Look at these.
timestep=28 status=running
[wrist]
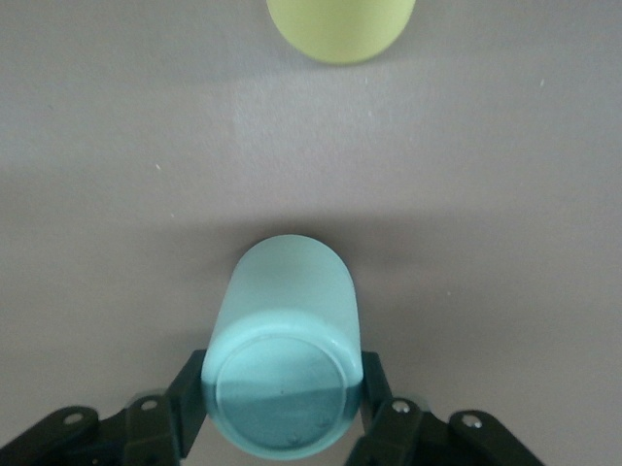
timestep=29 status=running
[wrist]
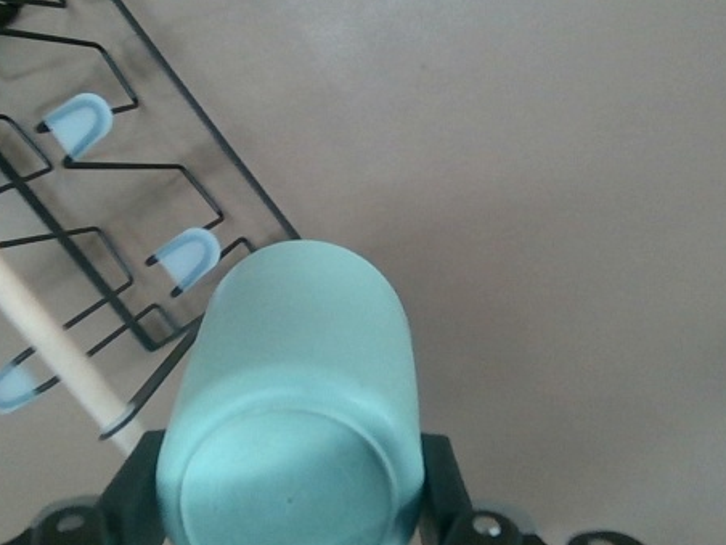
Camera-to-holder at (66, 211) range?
Close to 0.403 m.

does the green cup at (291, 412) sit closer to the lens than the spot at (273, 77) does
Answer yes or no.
yes

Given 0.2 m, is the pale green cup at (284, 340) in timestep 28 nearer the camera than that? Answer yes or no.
yes

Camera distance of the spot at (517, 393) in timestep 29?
The depth is 0.429 m.

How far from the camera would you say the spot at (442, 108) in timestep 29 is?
Estimated at 0.378 m.

